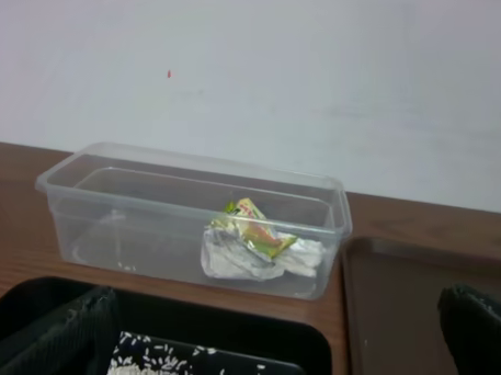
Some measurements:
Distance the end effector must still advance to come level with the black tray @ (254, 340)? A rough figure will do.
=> about 15cm
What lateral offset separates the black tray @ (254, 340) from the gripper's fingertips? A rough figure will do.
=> left 2cm
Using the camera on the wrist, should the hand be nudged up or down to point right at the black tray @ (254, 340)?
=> down
